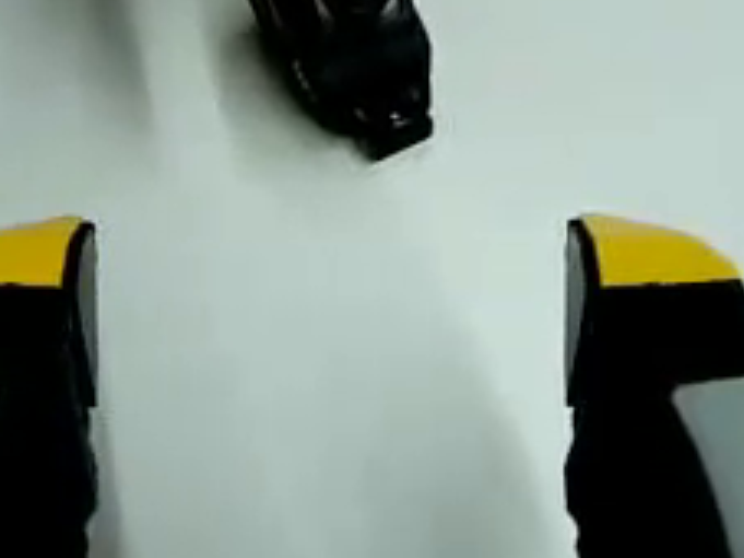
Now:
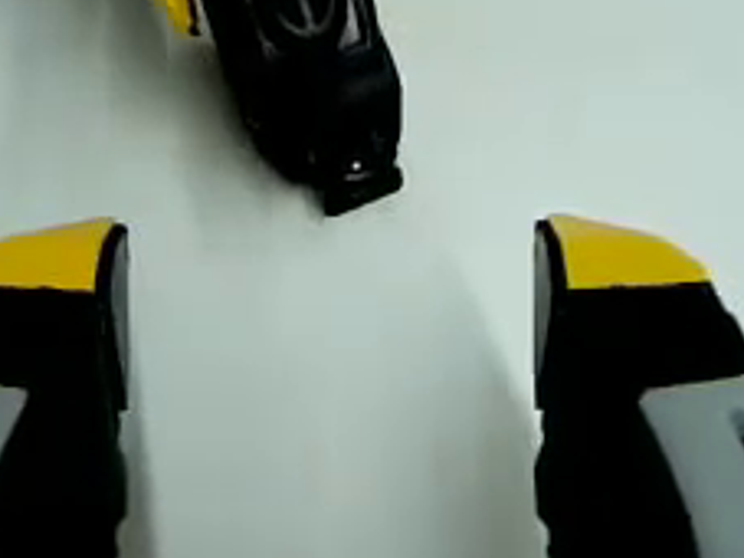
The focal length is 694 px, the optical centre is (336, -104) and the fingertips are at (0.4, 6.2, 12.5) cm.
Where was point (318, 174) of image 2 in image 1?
[364, 125]
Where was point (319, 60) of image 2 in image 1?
[364, 31]
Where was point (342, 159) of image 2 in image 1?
[384, 111]
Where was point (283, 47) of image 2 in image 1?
[338, 14]
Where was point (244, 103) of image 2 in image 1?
[292, 65]
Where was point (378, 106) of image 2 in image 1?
[413, 65]
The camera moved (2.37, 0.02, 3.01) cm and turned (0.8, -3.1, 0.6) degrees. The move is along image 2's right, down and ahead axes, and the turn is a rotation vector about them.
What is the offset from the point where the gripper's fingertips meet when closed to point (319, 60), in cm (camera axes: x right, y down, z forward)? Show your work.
In image 1: (364, 31)
Lens distortion: small
With the camera's turn undone = (364, 31) rotated by (-0.8, 3.1, -0.6) degrees = (403, 41)
Disparity in x = 403 − 319 = 84 px
Pixels from centre = 403 − 336 = 67 px
Depth = (focal length × move right − pixels from centre × move ahead) / disparity = (694 × 2.37 − 67 × 3.01) / 84 = (1644.78 − 201.67) / 84 = 1443.11 / 84 = 17.2 cm
Right of the camera = (x − centre x) × depth / focal length = (319 − 336) × 17.2 / 694 = -0.4 cm
Down from the camera = (y − centre y) × depth / focal length = (60 − (-104)) × 17.2 / 694 = 4.1 cm
Offset = (right, down, depth) − fingertips = (-0.4, 4.1, 17.2) − (0.4, 6.2, 12.5) = (-0.8, -2.1, 4.7) cm
Between the fingers? no
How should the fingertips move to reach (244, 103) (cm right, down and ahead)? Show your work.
In image 1: (292, 65)
Lens distortion: small
With the camera's turn undone = (292, 65) rotated by (-0.8, 3.1, -0.6) degrees = (331, 75)
Disparity in x = 331 − 244 = 87 px
Pixels from centre = 331 − 336 = -5 px
Depth = (focal length × move right − pixels from centre × move ahead) / disparity = (694 × 2.37 − (-5) × 3.01) / 87 = (1644.78 − (-15.05)) / 87 = 1659.83 / 87 = 19.1 cm
Right of the camera ≈ -2.6 cm
Down from the camera ≈ 5.9 cm
Offset = (right, down, depth) − fingertips = (-2.6, 5.9, 19.1) − (0.4, 6.2, 12.5) = (-3.0, -0.3, 6.6) cm
Between the fingers? no
